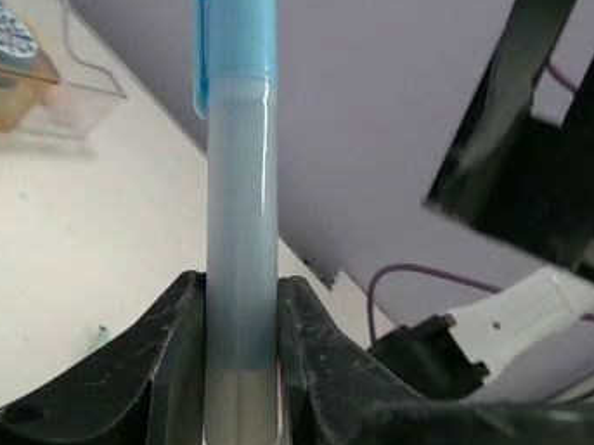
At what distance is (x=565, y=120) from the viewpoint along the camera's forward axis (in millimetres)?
267

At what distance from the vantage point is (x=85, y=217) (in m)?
0.55

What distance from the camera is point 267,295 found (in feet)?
0.43

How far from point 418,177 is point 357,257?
0.13 meters

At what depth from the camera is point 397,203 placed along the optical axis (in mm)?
830

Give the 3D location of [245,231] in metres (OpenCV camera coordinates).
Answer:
(-0.010, 0.002, 0.133)

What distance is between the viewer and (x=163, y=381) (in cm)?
8.7

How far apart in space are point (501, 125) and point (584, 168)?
0.04 metres

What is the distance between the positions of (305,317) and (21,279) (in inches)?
15.24

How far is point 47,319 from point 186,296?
1.171ft

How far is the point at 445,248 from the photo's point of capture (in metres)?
0.84

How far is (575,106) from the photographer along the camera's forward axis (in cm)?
26.6

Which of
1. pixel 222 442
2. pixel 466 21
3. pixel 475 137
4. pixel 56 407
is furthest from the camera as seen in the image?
pixel 466 21

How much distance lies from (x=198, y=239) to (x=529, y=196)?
43.8 cm

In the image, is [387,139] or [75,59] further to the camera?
[387,139]

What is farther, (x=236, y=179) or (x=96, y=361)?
(x=236, y=179)

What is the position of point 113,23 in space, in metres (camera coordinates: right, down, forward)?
(-0.228, -0.247, 0.827)

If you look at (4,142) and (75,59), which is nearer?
(4,142)

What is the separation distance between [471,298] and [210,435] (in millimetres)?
782

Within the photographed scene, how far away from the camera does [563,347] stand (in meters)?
0.85

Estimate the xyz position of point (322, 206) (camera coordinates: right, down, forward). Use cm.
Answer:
(3.2, -2.0, 85.0)

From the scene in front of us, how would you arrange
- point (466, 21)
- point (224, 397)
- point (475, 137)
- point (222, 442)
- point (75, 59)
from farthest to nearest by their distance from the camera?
1. point (466, 21)
2. point (75, 59)
3. point (475, 137)
4. point (224, 397)
5. point (222, 442)

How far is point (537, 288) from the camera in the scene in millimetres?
546
